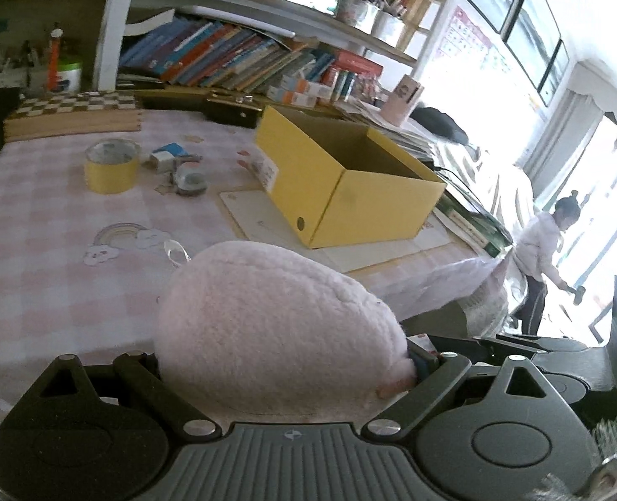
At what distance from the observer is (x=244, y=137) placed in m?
0.62

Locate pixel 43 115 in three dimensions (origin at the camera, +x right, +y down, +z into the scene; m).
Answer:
(-0.454, -0.243, 0.359)

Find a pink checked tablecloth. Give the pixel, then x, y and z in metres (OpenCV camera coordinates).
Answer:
(42, 243), at (-0.280, -0.011, 0.244)

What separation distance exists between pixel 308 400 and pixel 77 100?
0.66 meters

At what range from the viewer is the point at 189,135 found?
546mm

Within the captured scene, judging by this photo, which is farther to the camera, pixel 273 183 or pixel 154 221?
pixel 273 183

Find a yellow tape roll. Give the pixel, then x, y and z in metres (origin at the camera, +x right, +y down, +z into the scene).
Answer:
(111, 165), at (-0.240, -0.107, 0.322)

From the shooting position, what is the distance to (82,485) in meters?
0.03

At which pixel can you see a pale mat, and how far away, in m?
[260, 217], 0.414 m

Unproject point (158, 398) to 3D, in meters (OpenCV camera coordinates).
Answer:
(-0.037, 0.037, 0.065)

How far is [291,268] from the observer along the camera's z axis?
0.336ft

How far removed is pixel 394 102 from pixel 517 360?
0.93m

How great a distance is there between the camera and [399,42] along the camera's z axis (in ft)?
2.90

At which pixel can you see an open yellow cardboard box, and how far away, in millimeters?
[344, 184], 344 millimeters

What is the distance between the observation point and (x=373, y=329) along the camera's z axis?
10.0cm

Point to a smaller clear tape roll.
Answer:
[191, 178]

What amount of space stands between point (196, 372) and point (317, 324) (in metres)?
0.04

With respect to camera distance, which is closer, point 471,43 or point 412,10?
point 412,10

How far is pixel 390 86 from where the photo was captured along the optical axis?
1279 mm

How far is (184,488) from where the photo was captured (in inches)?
1.53

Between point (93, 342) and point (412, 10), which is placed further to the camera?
point (412, 10)

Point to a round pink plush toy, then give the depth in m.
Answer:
(273, 331), 0.093 m

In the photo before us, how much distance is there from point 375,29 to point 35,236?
956mm
